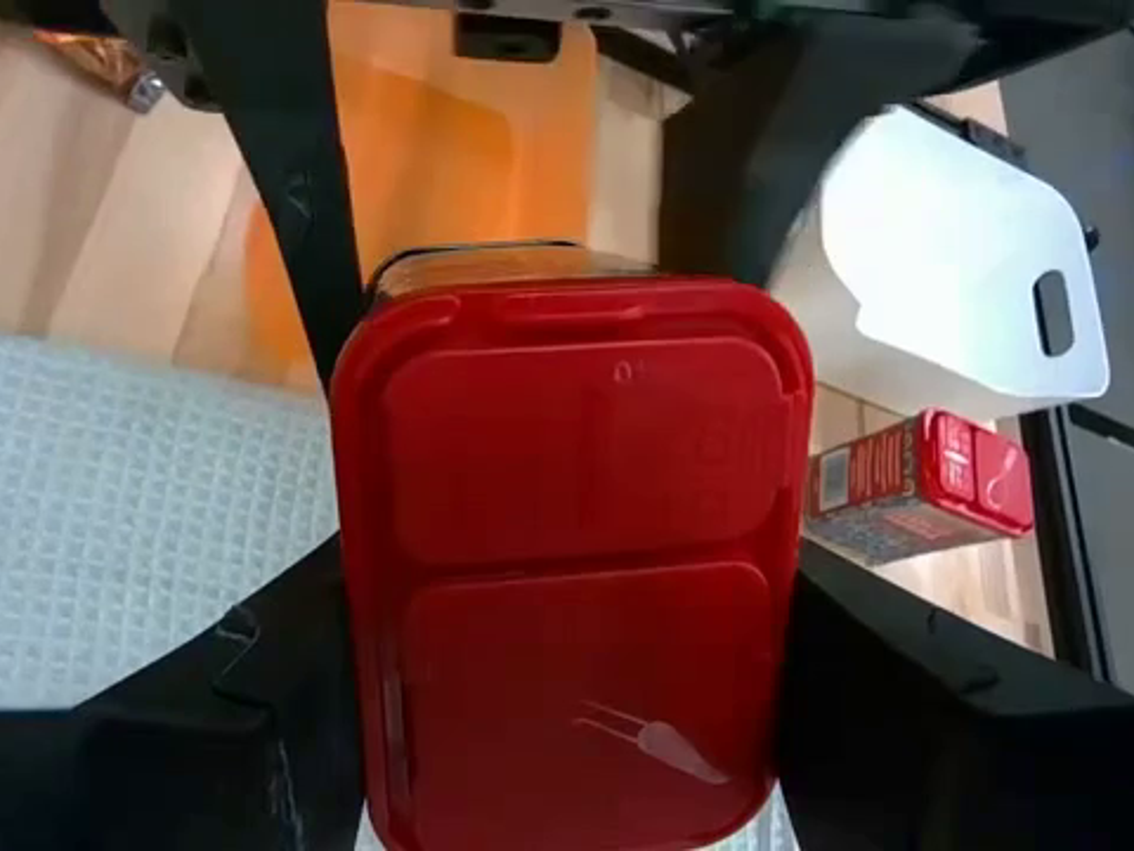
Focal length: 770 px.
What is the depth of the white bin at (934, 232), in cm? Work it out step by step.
True size ≈ 15.9 cm
Edge pixels: (896, 410), (1021, 174)
Size in the image = √((1021 − 896)² + (410 − 174)²) = 267 px
Depth = focal length × true size ÷ size in the image = 770 × 15.9 ÷ 267 = 45.9 cm
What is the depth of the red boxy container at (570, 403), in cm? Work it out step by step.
True size ≈ 4.6 cm
Edge pixels: (343, 549), (797, 549)
Size in the image = 797 − 343 = 454 px
Depth = focal length × true size ÷ size in the image = 770 × 4.6 ÷ 454 = 7.8 cm
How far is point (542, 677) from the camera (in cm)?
7.9
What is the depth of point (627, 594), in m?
0.077
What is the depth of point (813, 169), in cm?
12.7
